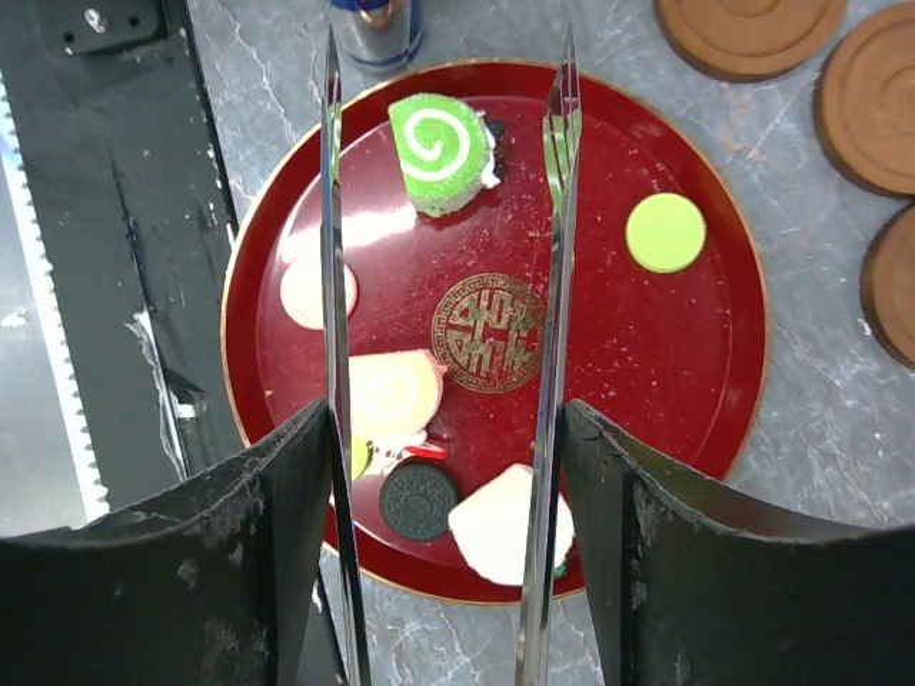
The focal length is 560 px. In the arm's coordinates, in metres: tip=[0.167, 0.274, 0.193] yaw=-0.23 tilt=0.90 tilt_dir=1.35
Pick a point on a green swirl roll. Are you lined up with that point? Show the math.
Green swirl roll: at (446, 143)
Where the gripper would land, going straight down: (454, 379)
Gap right in the image ~ -0.003 m
Gap up in the image ~ 0.127 m
Image right, in the arm's axes = (cos(yaw), sin(yaw)) = (cos(-0.23), sin(-0.23)) = (0.974, -0.228)
Image up, in the arm's axes = (-sin(yaw), cos(yaw)) = (0.228, 0.974)
Move = gap right * image right + gap up * image up = -0.003 * (0.974, -0.228) + 0.127 * (0.228, 0.974) = (0.026, 0.124) m
Goal = tip + move = (0.167, 0.274) + (0.026, 0.124) = (0.193, 0.398) m
Length of the move = sqrt(0.026**2 + 0.124**2) = 0.127 m
Lined up (within 0.02 m)? 0.127 >= 0.02, so no
